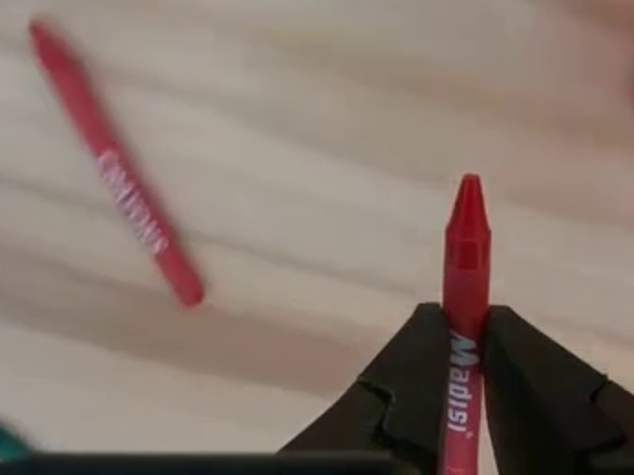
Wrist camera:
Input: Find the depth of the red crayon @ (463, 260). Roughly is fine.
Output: 10 cm
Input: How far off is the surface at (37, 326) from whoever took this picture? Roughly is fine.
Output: 21 cm
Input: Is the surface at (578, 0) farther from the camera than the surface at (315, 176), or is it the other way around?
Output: the surface at (315, 176)
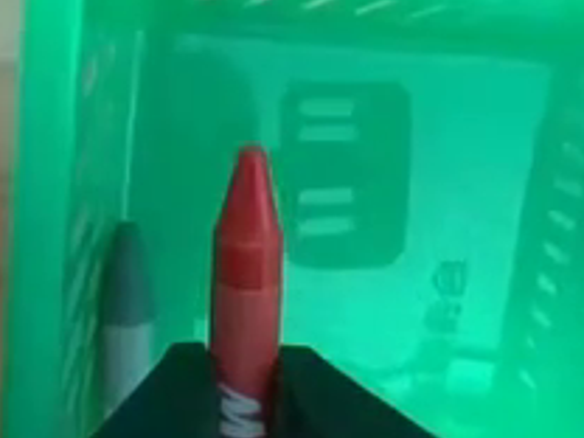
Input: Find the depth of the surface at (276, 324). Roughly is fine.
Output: 10 cm
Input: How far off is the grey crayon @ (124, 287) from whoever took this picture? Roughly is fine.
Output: 13 cm
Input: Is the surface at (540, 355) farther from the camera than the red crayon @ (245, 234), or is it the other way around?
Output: the surface at (540, 355)
